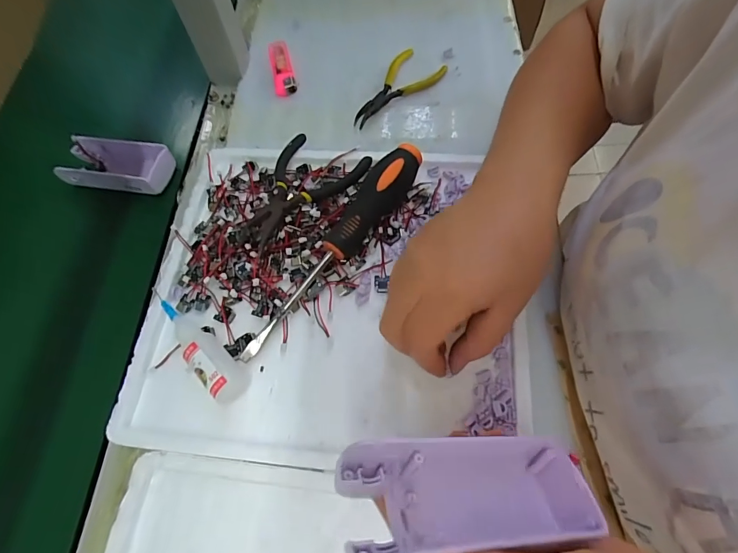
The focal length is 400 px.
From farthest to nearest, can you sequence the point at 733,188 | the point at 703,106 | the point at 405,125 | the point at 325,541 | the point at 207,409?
the point at 405,125 → the point at 207,409 → the point at 325,541 → the point at 703,106 → the point at 733,188

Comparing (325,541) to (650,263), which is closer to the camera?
(650,263)

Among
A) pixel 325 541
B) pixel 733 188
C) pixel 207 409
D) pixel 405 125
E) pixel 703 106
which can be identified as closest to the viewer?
pixel 733 188

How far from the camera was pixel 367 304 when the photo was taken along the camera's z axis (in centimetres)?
29.9

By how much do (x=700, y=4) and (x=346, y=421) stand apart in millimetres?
300

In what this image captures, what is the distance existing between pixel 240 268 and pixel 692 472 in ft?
0.939

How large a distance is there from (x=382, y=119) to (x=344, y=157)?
75 mm

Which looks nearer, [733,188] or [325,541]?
[733,188]

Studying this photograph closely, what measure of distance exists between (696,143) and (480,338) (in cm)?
14.0

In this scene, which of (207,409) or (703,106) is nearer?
(703,106)

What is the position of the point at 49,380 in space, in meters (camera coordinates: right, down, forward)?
(-0.590, 0.191, 0.747)

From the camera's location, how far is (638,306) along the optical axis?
0.185 m

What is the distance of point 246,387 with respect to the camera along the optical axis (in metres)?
0.281

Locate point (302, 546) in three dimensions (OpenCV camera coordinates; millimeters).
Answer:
(-39, 159, 239)

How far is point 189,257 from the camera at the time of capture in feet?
1.071

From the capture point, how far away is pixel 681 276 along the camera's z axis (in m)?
0.171

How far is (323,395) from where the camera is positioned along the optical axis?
275mm

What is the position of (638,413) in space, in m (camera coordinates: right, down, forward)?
(0.128, 0.066, 0.193)

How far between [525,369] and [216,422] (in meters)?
0.205

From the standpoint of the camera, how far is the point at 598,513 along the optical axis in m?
0.170

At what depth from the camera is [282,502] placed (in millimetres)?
247

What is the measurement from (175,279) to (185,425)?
11.2 centimetres

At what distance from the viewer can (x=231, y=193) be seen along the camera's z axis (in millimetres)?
348
